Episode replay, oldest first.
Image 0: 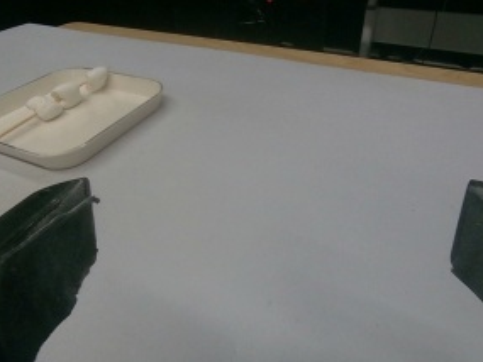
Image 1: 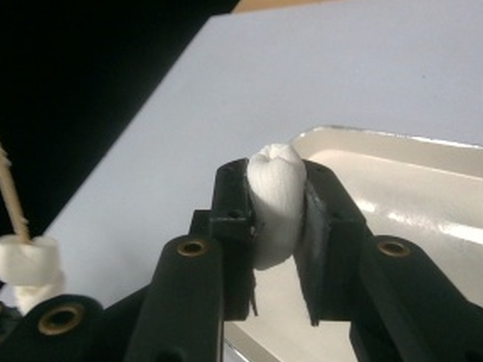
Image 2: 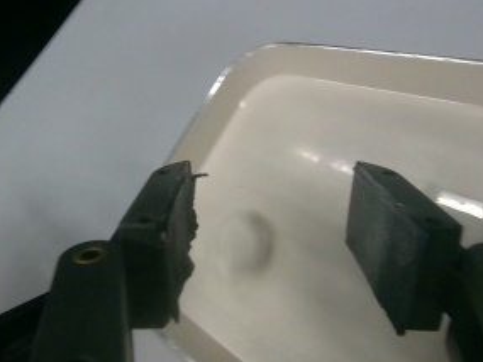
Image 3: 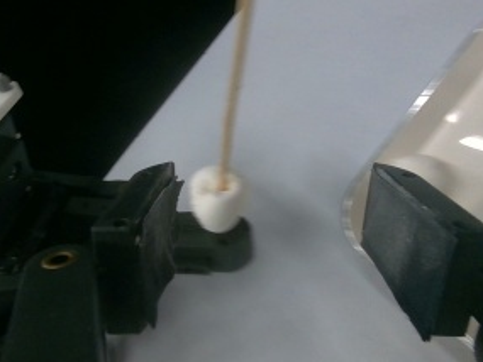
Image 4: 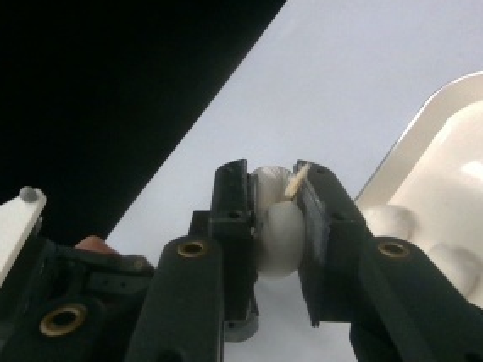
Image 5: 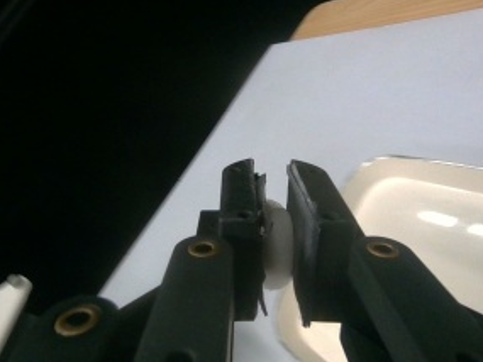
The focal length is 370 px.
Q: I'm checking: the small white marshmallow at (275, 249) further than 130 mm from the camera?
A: No
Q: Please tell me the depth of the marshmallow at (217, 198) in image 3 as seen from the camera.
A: About 138 mm
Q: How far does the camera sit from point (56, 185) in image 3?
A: About 176 mm
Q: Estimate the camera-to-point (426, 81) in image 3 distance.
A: About 213 mm
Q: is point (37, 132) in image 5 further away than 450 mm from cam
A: Yes
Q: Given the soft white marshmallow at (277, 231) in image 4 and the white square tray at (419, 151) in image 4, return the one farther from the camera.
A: The white square tray
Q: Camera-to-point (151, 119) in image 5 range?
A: About 1009 mm
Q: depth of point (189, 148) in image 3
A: About 360 mm
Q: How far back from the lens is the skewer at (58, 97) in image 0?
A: About 368 mm
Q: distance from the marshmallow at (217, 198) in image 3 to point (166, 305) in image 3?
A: About 168 mm
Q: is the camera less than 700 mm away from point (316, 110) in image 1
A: Yes
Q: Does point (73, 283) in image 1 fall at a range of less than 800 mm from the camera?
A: Yes
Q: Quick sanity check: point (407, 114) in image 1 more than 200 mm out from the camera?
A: Yes
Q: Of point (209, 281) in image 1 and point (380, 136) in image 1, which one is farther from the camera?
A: Point (380, 136) in image 1
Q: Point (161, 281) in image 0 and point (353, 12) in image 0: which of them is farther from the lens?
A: Point (353, 12) in image 0
